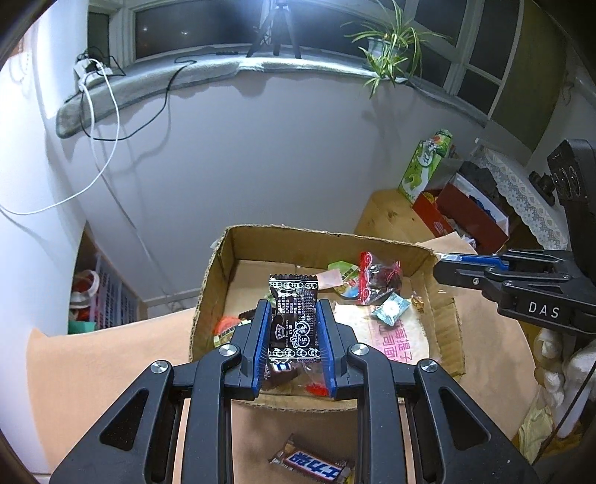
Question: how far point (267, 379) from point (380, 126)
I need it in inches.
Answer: ~27.4in

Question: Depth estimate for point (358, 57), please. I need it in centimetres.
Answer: ~60.0cm

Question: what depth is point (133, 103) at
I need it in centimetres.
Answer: ~30.5cm

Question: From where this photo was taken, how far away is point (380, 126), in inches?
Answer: ~23.2in

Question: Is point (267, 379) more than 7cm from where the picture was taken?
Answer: yes

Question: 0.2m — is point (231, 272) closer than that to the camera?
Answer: no

